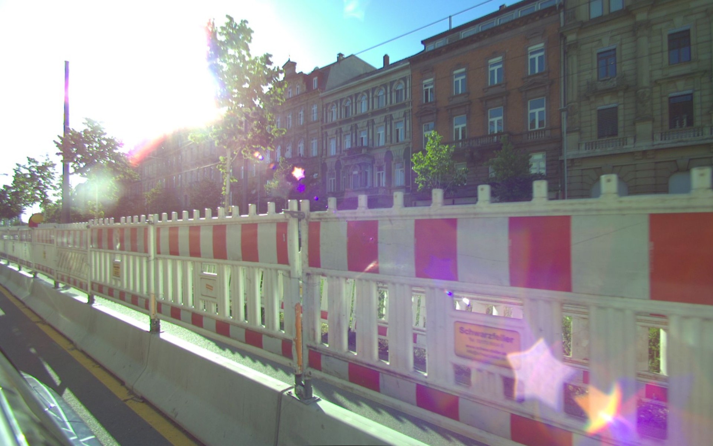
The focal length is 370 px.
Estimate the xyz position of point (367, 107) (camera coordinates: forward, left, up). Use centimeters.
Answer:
(183, -8, 55)

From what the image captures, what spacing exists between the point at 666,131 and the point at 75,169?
29.6 m

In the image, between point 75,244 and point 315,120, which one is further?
point 75,244

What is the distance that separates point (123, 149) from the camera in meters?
15.3

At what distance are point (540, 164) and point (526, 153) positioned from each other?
1.23 meters

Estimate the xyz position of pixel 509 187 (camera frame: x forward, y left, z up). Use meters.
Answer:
(22.84, -9.76, 2.07)

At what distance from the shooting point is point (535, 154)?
1049 inches

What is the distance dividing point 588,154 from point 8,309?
27.9 metres

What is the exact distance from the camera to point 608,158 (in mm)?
23366

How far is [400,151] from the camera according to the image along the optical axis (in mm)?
34220

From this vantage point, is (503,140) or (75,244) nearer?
(75,244)

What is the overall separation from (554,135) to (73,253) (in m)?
27.8

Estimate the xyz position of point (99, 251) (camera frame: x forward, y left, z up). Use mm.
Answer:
(4574, 3109, -350)

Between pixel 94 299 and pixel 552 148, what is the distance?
27042mm

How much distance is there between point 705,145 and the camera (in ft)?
66.8

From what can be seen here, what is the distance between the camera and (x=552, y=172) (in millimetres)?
25640

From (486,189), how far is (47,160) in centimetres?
2644

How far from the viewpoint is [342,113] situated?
74.9 inches

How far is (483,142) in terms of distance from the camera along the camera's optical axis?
1100 inches

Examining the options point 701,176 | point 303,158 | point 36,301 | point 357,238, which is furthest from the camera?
point 303,158

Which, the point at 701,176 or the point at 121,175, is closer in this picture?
the point at 121,175

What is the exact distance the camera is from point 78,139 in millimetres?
14271

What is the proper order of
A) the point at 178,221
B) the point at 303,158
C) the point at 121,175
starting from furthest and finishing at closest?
the point at 178,221, the point at 303,158, the point at 121,175
